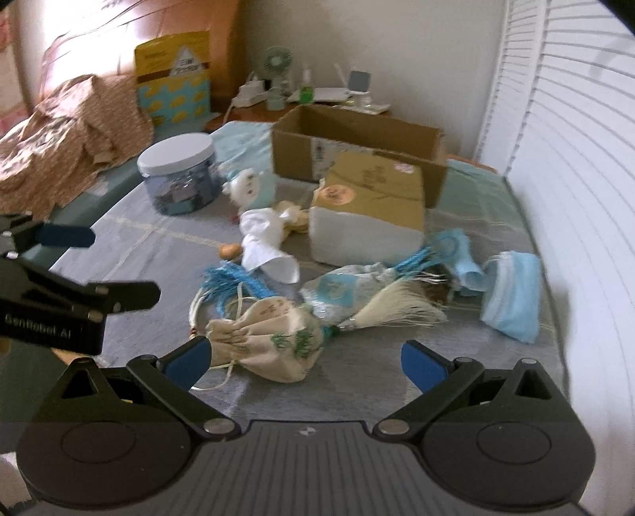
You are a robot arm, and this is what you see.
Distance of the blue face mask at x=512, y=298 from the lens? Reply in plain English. Seen from the camera, the blue face mask at x=512, y=298 lies at a depth of 20.5 cm.
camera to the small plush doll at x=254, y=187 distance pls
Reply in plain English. The range from the camera to the small plush doll at x=254, y=187 is 28.2 cm.
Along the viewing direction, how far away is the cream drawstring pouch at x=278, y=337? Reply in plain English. From where the picture was taken, the cream drawstring pouch at x=278, y=337 is about 17.9 cm away.
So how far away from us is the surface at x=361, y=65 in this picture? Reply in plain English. The surface at x=361, y=65 appears at a camera distance of 83.0 cm.
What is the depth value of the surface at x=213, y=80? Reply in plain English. Looking through the camera, the surface at x=213, y=80 is about 81.0 cm away.
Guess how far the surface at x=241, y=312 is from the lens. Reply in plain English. The range from the camera to the surface at x=241, y=312 is 23.4 cm.
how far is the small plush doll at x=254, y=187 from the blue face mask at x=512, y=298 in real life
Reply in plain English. In the real scene, the blue face mask at x=512, y=298 and the small plush doll at x=254, y=187 are separated by 26.1 cm, point to point.
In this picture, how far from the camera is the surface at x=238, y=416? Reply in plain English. The surface at x=238, y=416 is at a depth of 17.3 cm.
